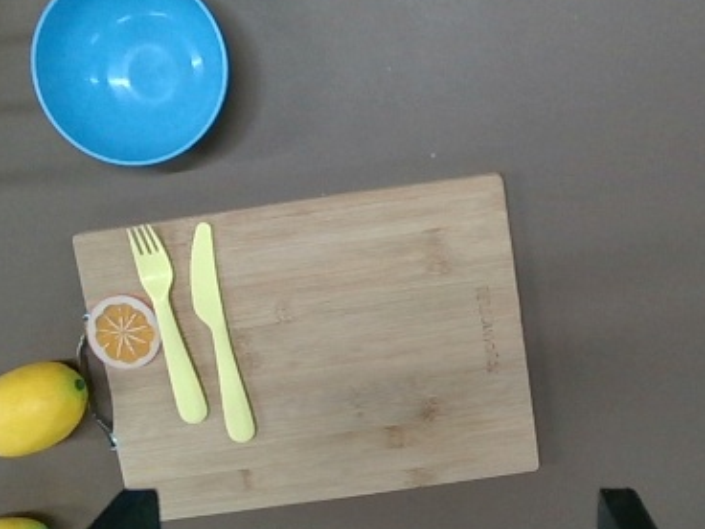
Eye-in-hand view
1. The wooden cutting board at (372, 301) or the orange at (121, 330): which is more compact in the real world?
the orange
2. From the orange at (121, 330), in which camera directions and by how much does the wooden cutting board at (372, 301) lie? Left/right, up/down, forward/back please. Roughly is fine.
right by 19 centimeters, then up by 2 centimeters, then back by 0 centimeters
